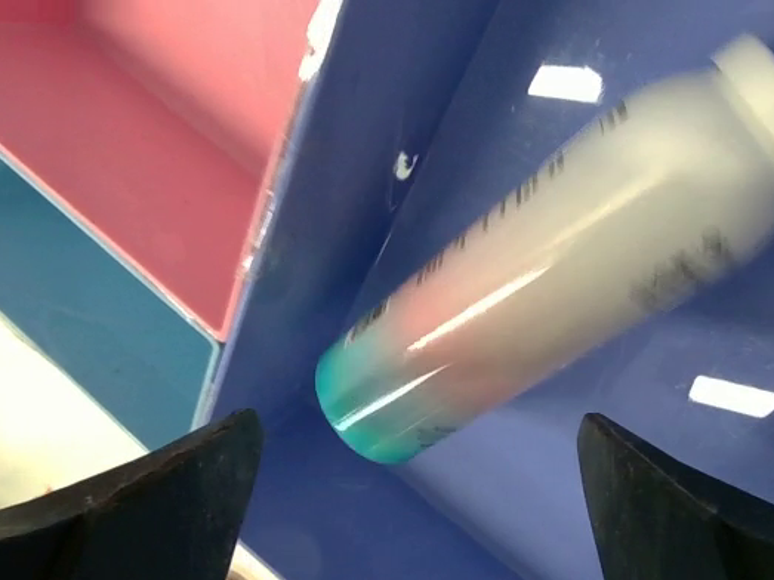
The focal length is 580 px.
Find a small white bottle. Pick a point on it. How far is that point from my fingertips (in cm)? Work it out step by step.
Where the fingertips would meet: at (416, 425), depth ≈ 14.9 cm
Small white bottle: at (678, 185), depth ≈ 11.2 cm
Forward = object depth - fingertip depth = 11.2 - 14.9 = -3.7 cm
Right of the fingertips ≈ 5.2 cm
Down from the fingertips ≈ -5.1 cm
Straight-line distance = √(forward² + right² + down²) = √((-3.7)² + 5.2² + (-5.1)²) = 8.2 cm
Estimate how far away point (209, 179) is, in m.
0.206
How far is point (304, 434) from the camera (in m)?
0.241
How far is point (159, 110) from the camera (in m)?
0.220
